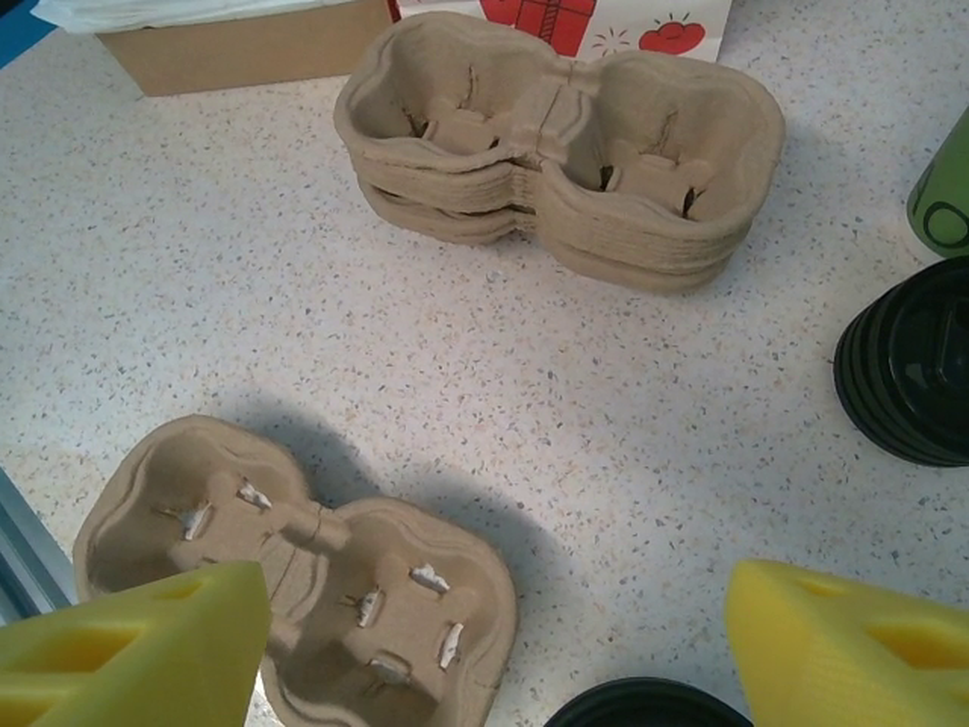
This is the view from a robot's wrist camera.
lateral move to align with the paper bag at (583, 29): 2.4 in to the right
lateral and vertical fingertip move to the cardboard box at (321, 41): 4.7 in to the left, 3.8 in up
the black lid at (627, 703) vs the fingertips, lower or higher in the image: lower
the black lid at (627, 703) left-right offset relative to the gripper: 1.6 in to the right
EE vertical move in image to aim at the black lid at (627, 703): down
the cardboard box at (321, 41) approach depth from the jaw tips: 15.7 in
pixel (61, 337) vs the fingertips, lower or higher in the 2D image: higher
